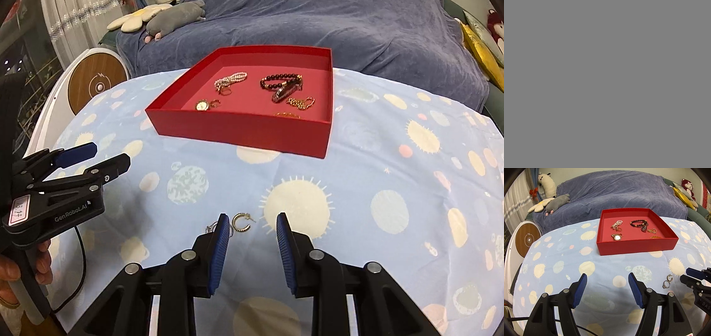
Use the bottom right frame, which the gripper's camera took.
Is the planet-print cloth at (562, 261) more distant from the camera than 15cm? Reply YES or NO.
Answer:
YES
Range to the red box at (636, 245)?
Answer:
approximately 19.2cm
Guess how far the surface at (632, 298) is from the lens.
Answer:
approximately 14.0cm
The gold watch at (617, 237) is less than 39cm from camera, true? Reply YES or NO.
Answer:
YES
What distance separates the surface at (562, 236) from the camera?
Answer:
approximately 32.6cm
